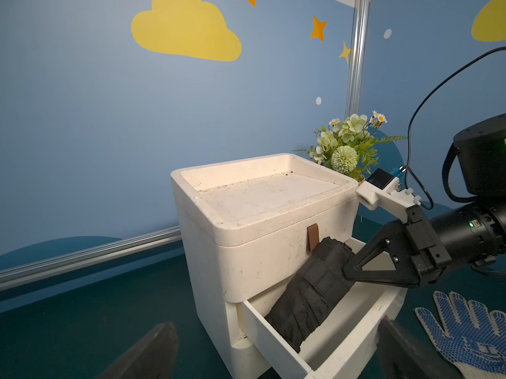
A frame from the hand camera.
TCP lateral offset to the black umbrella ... 1.6 inches right
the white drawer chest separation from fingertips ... 5.7 inches
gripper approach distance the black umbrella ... 4.8 inches
